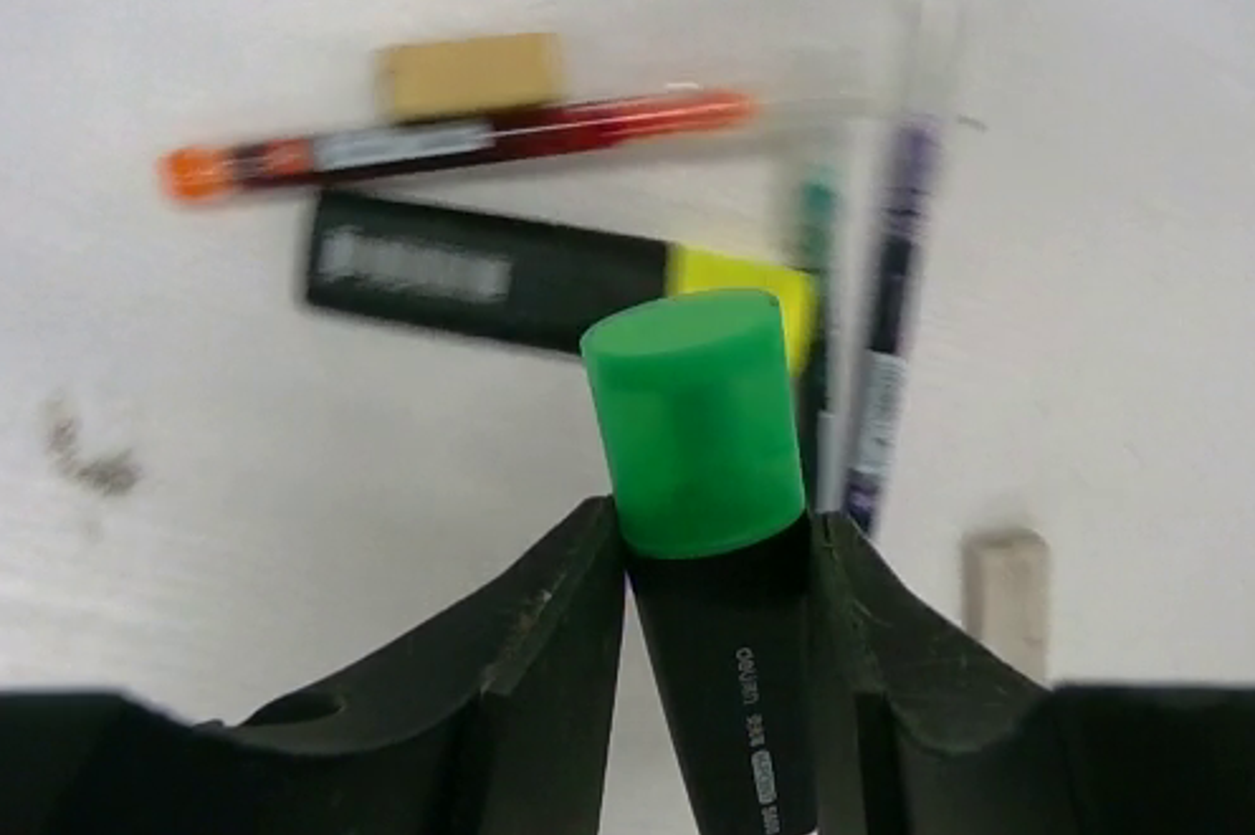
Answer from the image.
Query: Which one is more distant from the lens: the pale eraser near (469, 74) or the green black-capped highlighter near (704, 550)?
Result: pale eraser
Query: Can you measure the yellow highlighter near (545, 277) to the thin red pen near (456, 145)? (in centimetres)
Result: 3.0
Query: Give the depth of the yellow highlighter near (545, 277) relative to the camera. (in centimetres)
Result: 20.0
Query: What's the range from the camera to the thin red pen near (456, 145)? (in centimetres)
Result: 19.0
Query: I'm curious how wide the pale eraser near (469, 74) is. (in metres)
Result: 0.014
